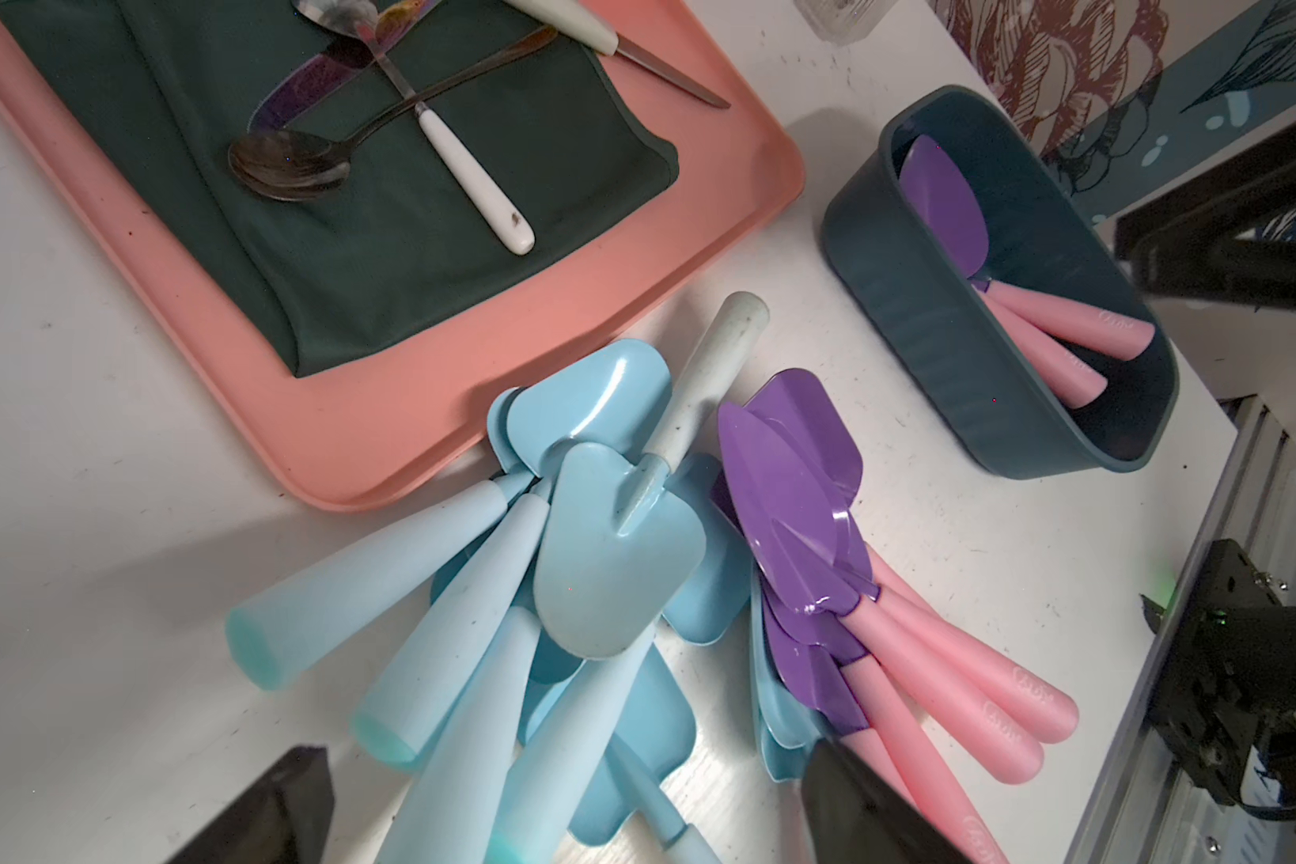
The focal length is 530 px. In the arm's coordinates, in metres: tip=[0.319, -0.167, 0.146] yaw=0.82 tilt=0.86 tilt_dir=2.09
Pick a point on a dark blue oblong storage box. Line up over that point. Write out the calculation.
Dark blue oblong storage box: at (1024, 437)
Going straight down, the gripper lands at: (487, 724)
Gap right in the image ≈ 0.327 m
Gap up in the image ≈ 0.138 m
Image right, in the arm's axes = (cos(yaw), sin(yaw)) = (cos(0.82), sin(0.82)) = (0.682, 0.731)
Image up, in the arm's axes = (-sin(yaw), cos(yaw)) = (-0.731, 0.682)
Move = gap right * image right + gap up * image up = 0.327 * (0.682, 0.731) + 0.138 * (-0.731, 0.682) = (0.122, 0.333) m
Goal = tip + move = (0.319, -0.167) + (0.122, 0.333) = (0.441, 0.166) m
Distance to move = sqrt(0.122^2 + 0.333^2) = 0.355 m
Lined up before moving (within 0.02 m)? 0.355 >= 0.02, so no
